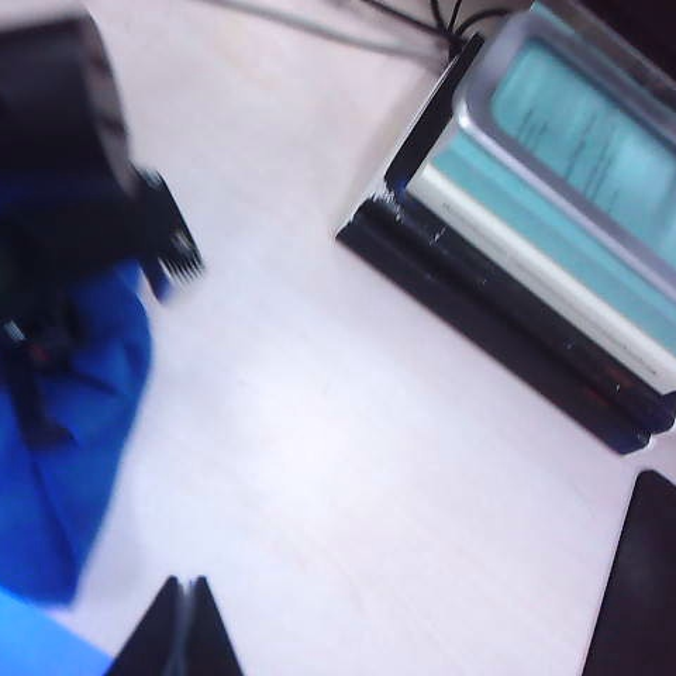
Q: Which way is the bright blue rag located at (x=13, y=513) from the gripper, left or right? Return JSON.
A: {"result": "left"}
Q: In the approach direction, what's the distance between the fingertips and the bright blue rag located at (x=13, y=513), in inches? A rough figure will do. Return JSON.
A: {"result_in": 7}
